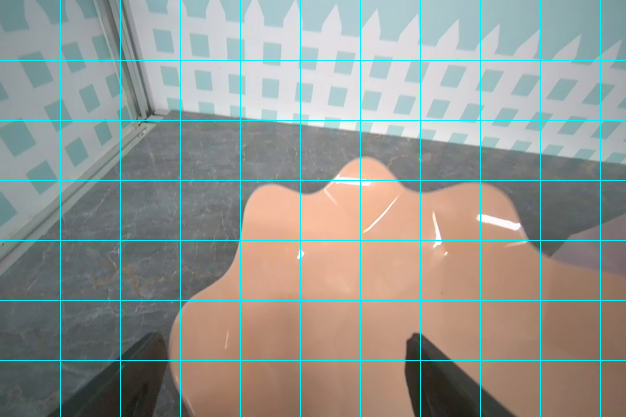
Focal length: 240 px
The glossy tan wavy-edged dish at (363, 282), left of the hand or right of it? Right
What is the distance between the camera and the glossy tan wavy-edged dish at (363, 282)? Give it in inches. Approximately 8.0 in
